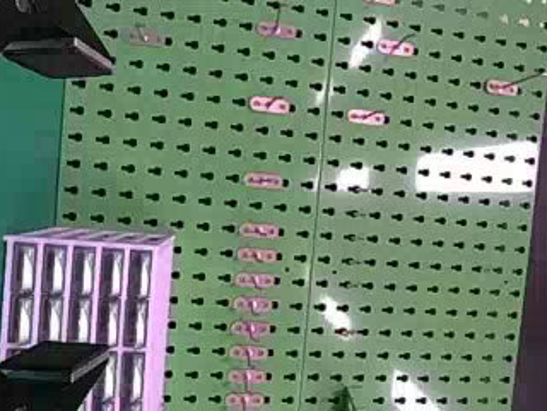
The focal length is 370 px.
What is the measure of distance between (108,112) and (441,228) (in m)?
0.723

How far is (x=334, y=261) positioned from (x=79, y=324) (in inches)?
18.34

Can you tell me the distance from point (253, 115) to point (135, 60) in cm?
24.3

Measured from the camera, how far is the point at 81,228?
0.707m

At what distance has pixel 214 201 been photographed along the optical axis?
0.729 meters

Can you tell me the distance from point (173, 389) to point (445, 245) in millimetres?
636

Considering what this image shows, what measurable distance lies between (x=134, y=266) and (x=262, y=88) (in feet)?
1.338

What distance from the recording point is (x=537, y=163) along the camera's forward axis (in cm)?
79.4

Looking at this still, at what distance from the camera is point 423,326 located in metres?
0.784

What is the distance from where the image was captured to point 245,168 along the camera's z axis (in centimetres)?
73.3

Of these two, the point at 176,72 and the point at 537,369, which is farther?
the point at 537,369

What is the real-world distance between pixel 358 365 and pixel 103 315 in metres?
0.513

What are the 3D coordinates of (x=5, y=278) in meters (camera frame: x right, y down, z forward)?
(-0.392, 0.107, 0.550)

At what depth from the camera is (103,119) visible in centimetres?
70.2

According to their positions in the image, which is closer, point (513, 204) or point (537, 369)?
point (513, 204)

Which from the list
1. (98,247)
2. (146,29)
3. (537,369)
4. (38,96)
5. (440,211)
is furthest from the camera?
(537,369)

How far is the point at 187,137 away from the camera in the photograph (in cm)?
72.0

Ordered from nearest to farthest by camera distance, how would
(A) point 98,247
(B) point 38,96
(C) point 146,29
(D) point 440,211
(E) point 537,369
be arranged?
(A) point 98,247 → (B) point 38,96 → (C) point 146,29 → (D) point 440,211 → (E) point 537,369

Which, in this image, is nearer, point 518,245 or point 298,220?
point 298,220

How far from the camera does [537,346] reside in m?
0.890

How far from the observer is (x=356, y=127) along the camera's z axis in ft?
2.463

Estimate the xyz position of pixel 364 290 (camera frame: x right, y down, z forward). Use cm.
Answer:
(19.3, 17.7, 76.6)

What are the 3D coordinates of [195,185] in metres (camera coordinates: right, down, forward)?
(-0.150, -0.038, 0.725)
